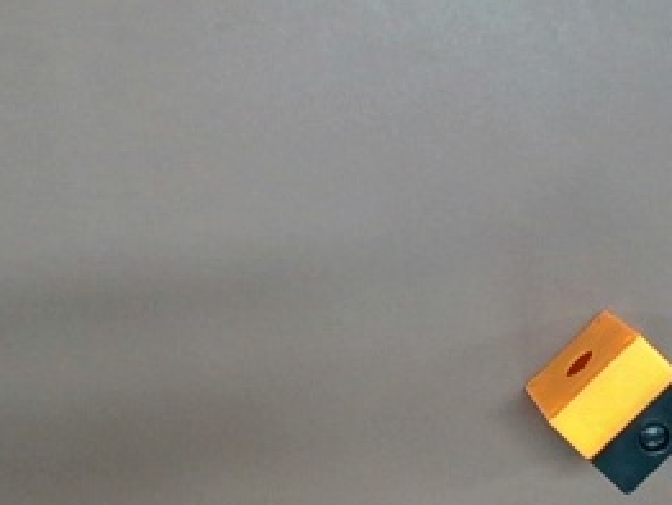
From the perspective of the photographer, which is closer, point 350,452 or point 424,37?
point 424,37

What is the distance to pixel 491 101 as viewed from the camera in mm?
611

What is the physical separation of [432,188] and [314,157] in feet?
0.25

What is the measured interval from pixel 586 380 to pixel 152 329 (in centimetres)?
26.8

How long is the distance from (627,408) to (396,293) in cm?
15.5

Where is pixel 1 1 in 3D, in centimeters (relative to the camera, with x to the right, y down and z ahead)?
(-20.5, -15.4, 60.1)

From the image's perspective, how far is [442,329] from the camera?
2.076 feet

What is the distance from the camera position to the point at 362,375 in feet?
2.09

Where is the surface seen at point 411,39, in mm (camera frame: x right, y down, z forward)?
(46, -129, 605)

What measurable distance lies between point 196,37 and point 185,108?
44 mm

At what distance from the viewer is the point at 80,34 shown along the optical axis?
1.983 feet

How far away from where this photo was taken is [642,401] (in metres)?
0.57

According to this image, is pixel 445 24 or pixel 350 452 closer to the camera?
pixel 445 24

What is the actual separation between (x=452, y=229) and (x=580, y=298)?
9.3cm

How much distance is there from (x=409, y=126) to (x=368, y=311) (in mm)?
118

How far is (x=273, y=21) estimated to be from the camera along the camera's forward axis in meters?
0.60

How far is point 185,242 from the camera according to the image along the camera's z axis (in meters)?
0.62

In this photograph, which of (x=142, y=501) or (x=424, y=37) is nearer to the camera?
(x=424, y=37)

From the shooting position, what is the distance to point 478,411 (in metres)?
0.64

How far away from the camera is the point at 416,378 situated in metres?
0.64

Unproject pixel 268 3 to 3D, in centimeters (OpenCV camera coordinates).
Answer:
(-4.1, -15.1, 60.2)
